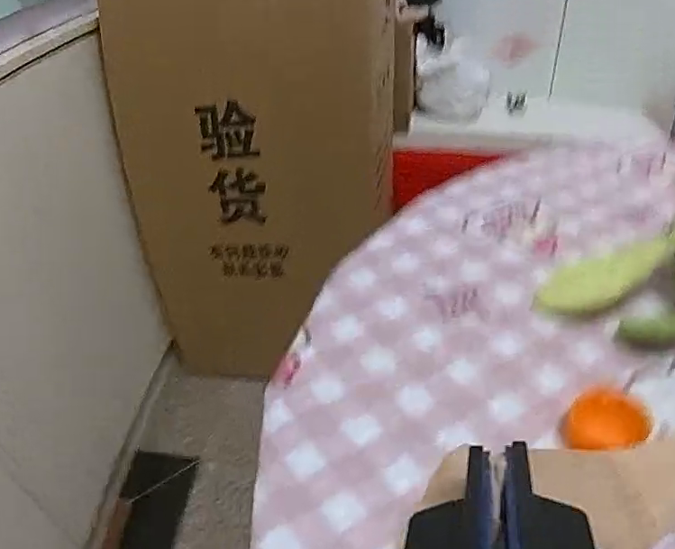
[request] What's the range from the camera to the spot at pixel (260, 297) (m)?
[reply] Estimated at 1.05 meters.
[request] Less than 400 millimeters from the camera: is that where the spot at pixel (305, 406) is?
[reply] yes
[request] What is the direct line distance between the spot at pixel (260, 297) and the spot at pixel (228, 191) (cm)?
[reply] Best guess: 22 centimeters.
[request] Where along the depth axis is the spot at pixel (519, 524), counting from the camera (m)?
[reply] 0.08 meters or so.
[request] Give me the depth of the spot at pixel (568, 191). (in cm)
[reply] About 32 centimeters from the camera.
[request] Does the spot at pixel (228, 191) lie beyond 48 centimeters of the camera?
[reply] yes
